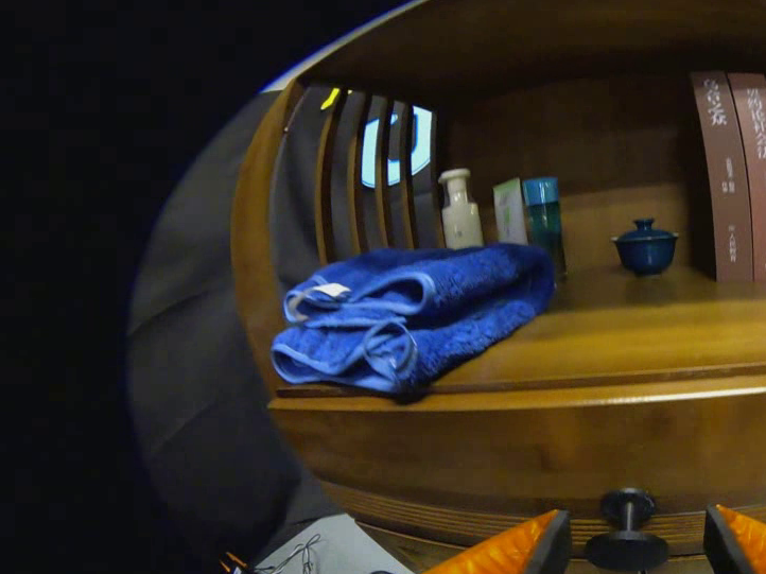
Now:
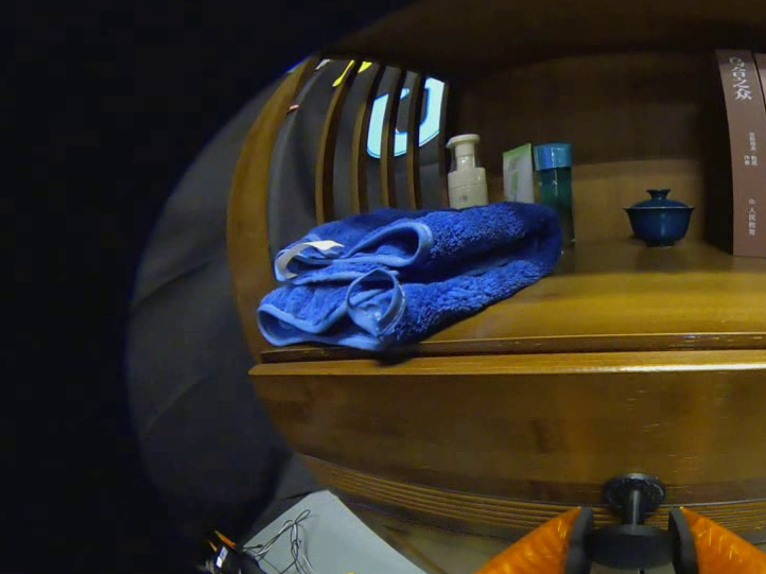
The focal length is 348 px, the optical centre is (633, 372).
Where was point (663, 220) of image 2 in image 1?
[649, 250]
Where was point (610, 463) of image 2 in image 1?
[607, 480]
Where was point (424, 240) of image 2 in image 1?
[428, 290]
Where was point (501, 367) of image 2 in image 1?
[506, 406]
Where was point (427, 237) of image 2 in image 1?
[430, 287]
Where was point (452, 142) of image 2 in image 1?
[444, 178]
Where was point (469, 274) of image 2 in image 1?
[470, 318]
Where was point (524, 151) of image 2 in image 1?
[514, 185]
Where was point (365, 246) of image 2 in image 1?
[372, 292]
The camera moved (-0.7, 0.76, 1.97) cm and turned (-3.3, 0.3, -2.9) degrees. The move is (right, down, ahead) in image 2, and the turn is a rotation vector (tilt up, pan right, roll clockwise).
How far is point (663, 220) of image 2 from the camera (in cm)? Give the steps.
Same point in image 1: (649, 250)
Lens distortion: too large to triangulate
Depth ≈ 29.7 cm
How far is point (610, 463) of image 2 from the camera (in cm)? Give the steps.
Same point in image 1: (607, 480)
Lens distortion: too large to triangulate
Depth ≈ 12.9 cm
